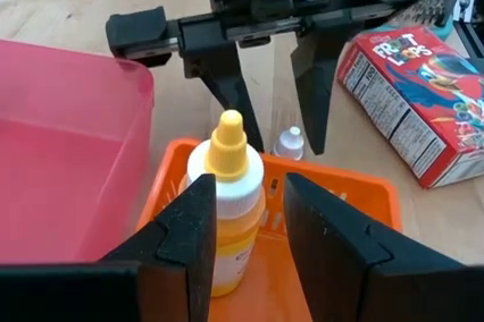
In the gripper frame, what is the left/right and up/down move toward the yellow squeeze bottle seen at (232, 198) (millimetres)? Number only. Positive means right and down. (-4, 10)
